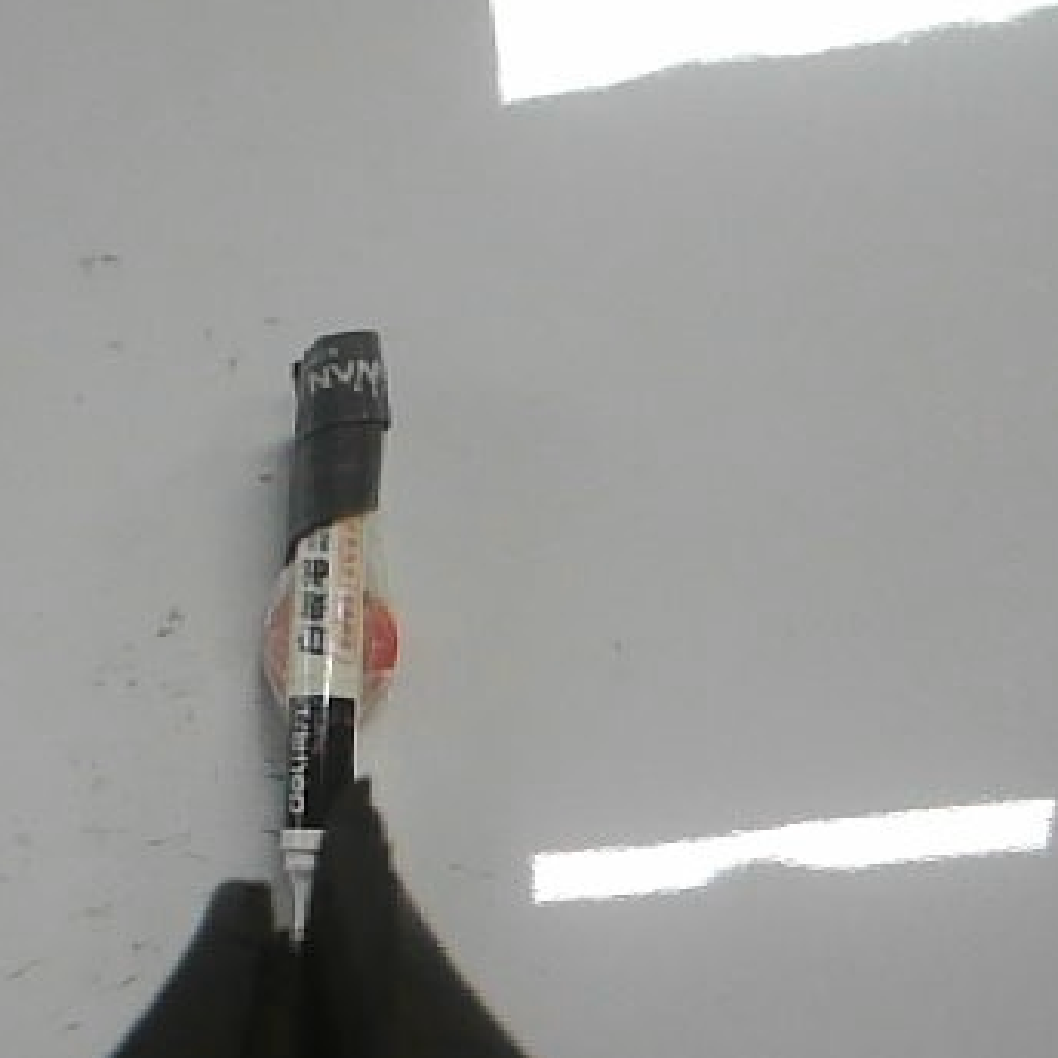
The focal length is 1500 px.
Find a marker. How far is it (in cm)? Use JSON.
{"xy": [336, 379], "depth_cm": 32.4}
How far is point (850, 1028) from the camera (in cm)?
31.8
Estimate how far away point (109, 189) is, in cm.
37.1
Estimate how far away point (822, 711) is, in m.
0.33
